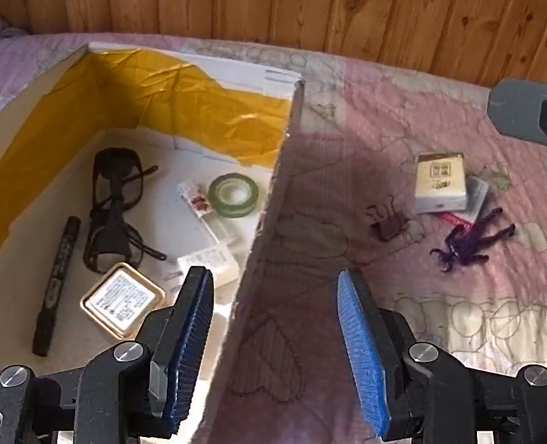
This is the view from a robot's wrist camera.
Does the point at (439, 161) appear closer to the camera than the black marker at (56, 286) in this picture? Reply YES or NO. NO
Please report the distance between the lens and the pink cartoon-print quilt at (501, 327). 30.4 cm
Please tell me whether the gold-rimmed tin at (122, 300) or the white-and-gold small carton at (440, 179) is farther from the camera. the white-and-gold small carton
